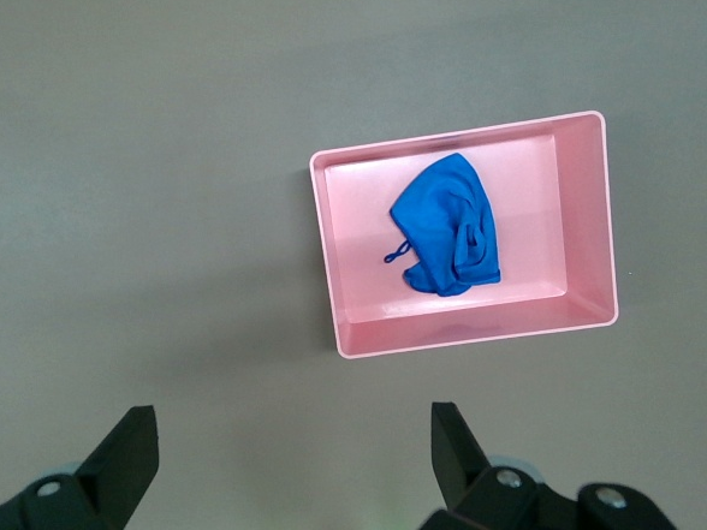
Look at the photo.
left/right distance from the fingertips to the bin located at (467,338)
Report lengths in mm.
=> 182 right
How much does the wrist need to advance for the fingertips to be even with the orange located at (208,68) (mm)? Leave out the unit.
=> not in the image
